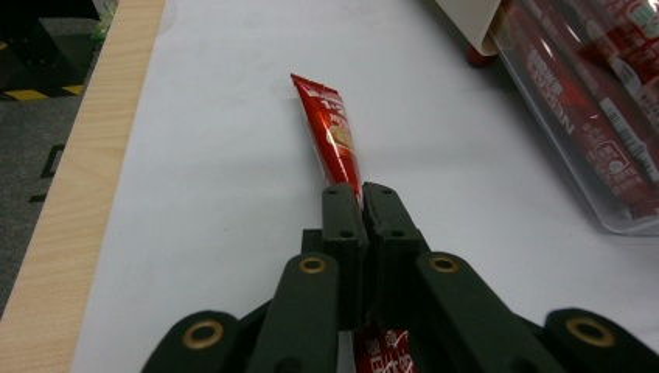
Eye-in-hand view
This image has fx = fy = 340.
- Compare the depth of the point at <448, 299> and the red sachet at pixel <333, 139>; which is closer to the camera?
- The point at <448, 299>
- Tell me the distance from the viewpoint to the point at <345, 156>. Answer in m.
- 0.122 m
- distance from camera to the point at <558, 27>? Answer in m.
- 0.130 m
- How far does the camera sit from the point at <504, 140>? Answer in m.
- 0.161 m
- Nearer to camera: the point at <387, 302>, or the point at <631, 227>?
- The point at <387, 302>
